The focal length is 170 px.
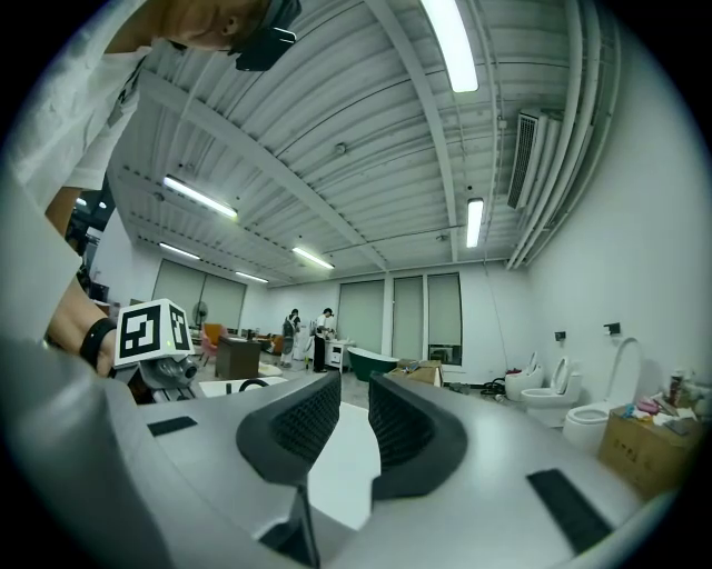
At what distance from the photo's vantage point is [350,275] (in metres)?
5.024

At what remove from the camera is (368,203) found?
238.3 cm

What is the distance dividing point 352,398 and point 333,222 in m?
2.931

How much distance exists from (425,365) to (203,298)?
6541 millimetres

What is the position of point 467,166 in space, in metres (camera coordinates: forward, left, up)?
(1.500, -1.325, 1.460)

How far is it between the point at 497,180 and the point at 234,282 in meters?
7.253

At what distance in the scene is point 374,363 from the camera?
11.325 ft

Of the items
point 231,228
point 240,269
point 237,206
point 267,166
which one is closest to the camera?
point 267,166

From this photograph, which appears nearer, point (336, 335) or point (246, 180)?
point (246, 180)

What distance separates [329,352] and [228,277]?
433.0 centimetres

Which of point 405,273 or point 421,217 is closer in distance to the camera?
point 421,217

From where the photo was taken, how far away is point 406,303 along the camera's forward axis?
13.934 ft

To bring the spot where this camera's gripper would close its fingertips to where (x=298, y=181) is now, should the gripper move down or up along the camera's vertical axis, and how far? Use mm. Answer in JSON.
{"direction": "up", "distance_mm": 1473}

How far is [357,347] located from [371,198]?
12.396 ft

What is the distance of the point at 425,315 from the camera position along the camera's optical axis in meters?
3.842

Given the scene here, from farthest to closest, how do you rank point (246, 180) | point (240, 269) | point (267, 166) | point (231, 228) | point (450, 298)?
point (240, 269), point (450, 298), point (231, 228), point (246, 180), point (267, 166)

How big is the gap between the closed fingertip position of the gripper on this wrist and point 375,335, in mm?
4523

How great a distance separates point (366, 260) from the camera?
4.356 m

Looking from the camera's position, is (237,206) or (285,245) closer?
(237,206)

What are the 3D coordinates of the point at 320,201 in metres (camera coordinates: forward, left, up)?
(2.294, 0.508, 1.303)

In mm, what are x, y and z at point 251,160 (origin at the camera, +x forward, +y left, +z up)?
(1406, 1134, 1421)

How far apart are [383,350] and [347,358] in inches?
38.05

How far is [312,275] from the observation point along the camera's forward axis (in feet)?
18.576

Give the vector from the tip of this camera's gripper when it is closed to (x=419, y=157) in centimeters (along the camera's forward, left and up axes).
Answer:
(142.2, -72.9, 153.7)

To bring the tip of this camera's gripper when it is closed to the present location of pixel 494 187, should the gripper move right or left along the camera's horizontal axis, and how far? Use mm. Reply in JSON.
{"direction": "right", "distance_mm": 1876}

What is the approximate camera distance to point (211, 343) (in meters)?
3.012

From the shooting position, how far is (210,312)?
4618mm
